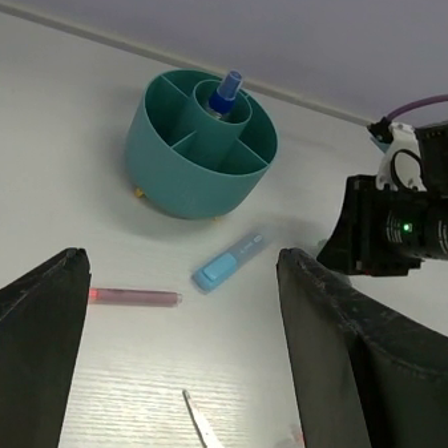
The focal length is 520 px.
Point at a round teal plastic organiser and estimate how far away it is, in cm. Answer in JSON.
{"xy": [166, 162], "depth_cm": 49.1}
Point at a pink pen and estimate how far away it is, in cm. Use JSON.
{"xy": [134, 298], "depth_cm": 47.6}
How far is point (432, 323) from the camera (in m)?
0.609
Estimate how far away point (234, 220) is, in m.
0.588
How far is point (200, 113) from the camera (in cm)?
49.8
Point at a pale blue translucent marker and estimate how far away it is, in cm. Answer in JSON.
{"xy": [241, 253], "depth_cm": 55.3}
